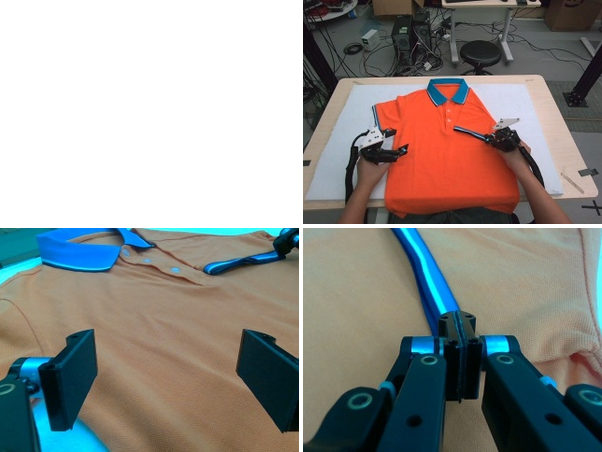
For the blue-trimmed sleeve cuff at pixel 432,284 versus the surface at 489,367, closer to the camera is the surface at 489,367.
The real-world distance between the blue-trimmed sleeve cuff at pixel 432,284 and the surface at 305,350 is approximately 0.081 metres.
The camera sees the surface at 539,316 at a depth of 0.122 metres.
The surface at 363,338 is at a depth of 0.111 metres.
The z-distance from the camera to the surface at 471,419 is 0.099 metres.
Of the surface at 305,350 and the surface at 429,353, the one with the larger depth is the surface at 305,350.
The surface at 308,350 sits 0.106 metres from the camera.
